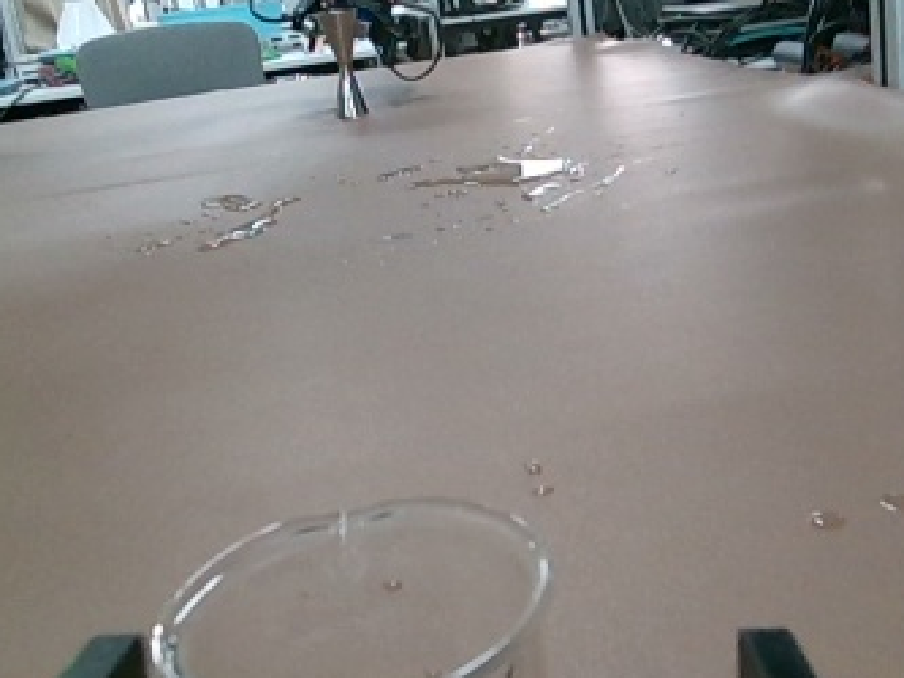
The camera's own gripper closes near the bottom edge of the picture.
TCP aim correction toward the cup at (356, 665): Left: 2.0 centimetres; down: 2.3 centimetres.
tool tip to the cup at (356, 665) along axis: 3.8 centimetres.
